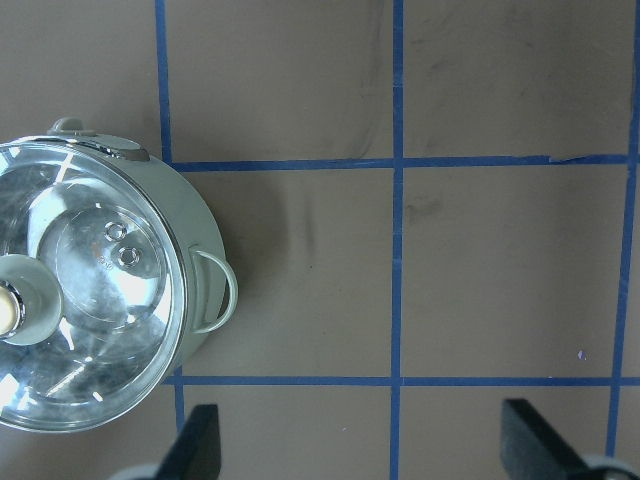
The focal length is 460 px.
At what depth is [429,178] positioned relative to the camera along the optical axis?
0.48 m

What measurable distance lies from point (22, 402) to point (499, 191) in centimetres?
48.9

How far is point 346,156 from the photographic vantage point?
1.576ft

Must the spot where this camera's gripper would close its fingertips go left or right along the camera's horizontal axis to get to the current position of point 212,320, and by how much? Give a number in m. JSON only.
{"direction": "left", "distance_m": 0.115}

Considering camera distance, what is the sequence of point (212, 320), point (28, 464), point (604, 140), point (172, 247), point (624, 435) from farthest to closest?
point (28, 464)
point (624, 435)
point (604, 140)
point (212, 320)
point (172, 247)

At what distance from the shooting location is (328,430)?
52.2cm

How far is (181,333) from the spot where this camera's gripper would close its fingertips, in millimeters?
245

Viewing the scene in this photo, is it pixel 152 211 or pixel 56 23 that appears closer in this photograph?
pixel 152 211

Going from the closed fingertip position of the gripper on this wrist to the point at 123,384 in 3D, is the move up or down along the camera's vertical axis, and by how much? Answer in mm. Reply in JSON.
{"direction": "down", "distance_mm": 67}

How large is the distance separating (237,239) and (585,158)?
0.37m

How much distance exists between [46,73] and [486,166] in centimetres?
46.8

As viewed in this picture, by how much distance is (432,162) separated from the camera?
0.48 metres

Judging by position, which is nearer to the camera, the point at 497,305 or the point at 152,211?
the point at 152,211

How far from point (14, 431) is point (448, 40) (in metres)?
0.65

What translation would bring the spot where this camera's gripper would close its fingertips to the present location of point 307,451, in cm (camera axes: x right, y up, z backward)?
(-3.2, -18.5, -36.7)

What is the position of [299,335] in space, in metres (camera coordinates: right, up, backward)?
(-0.029, -0.108, -0.508)

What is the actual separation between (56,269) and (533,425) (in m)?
0.45

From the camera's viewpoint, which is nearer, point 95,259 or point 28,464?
point 95,259

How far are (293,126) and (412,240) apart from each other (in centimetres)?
17.2

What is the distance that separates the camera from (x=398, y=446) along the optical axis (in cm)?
52.1

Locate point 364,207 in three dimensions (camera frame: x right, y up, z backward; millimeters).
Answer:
(40, 31, -487)

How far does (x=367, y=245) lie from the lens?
492mm

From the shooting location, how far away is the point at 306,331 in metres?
0.51

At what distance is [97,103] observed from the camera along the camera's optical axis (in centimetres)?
48.4

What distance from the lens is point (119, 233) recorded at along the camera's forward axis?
44.9cm

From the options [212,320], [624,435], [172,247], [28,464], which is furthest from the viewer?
[28,464]

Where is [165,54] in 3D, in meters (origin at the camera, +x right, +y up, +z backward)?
(-0.165, 0.188, -0.474)
